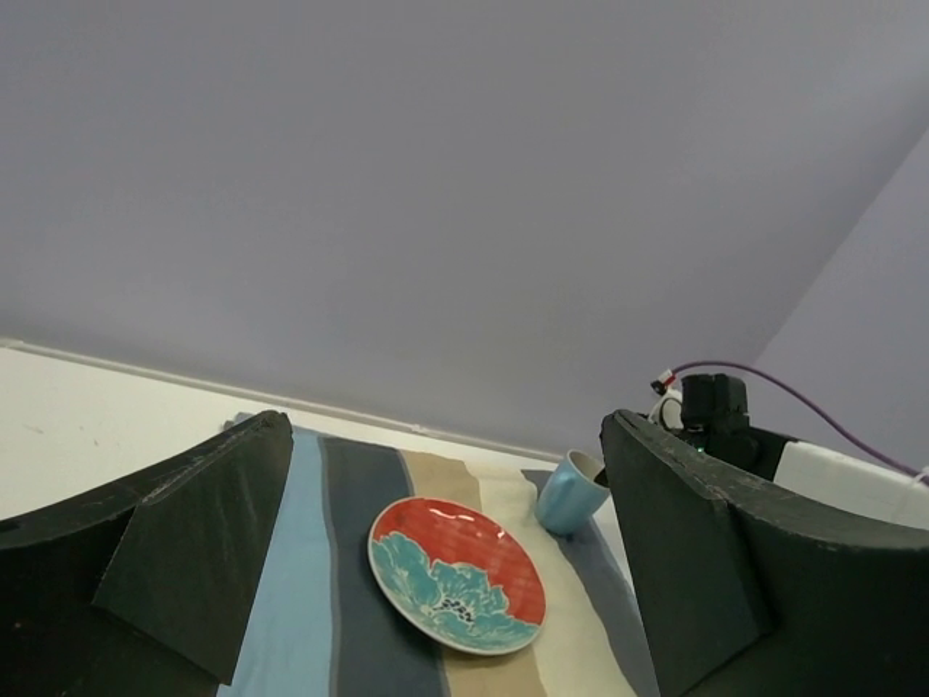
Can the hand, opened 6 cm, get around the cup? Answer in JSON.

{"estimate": false}

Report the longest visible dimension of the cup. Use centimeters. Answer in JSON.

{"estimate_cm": 12.8}

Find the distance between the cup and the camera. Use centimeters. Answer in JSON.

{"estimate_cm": 80.1}

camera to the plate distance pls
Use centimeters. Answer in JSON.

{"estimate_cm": 64.6}

